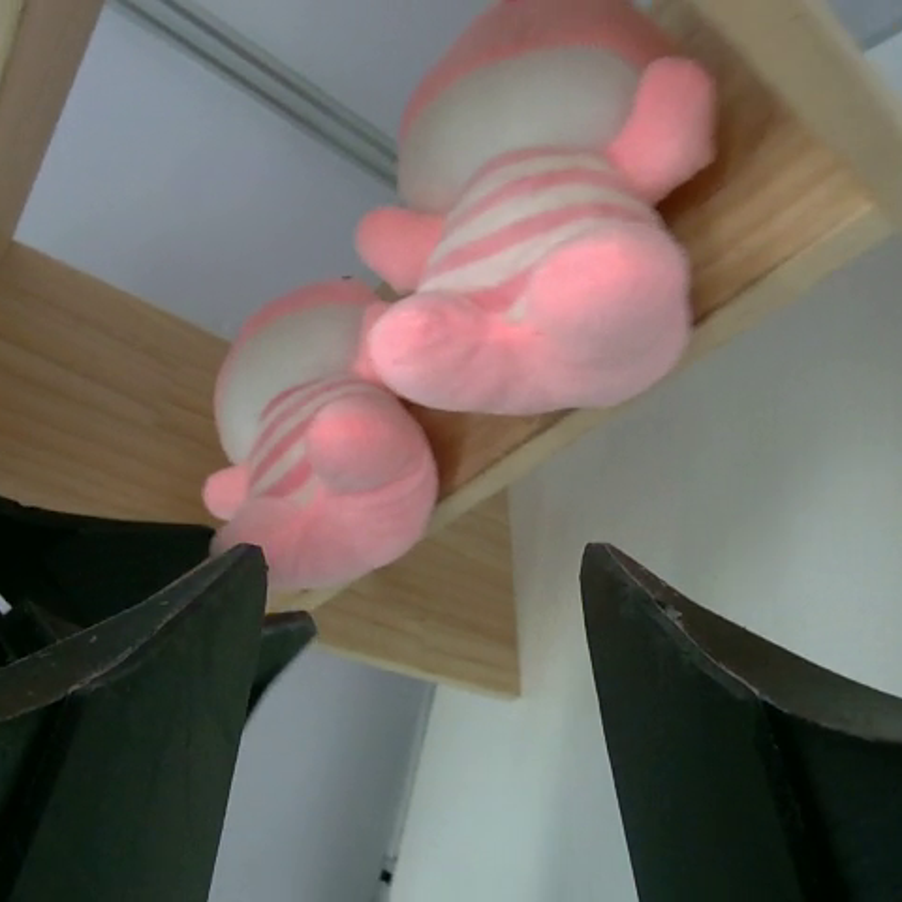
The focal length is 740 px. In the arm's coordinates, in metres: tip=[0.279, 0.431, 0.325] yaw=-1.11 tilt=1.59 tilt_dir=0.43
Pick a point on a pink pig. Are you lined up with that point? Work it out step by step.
Pink pig: pixel (326, 487)
Spot straight below the gripper: right of the image
Error right in the image ≈ -0.118 m
Error up in the image ≈ 0.113 m
Image right, in the arm's axes = (cos(yaw), sin(yaw)) = (cos(-1.11), sin(-1.11)) = (0.445, -0.896)
Image up, in the arm's axes = (-sin(yaw), cos(yaw)) = (0.896, 0.445)
Move = error right × image right + error up × image up = -0.118 × (0.445, -0.896) + 0.113 × (0.896, 0.445) = (0.049, 0.156) m
Target = tip + move = (0.279, 0.431) + (0.049, 0.156) = (0.328, 0.587) m
Length of the move = √(0.049² + 0.156²) = 0.164 m
Lined up (within 0.02 m)? 0.164 ≥ 0.02, so no
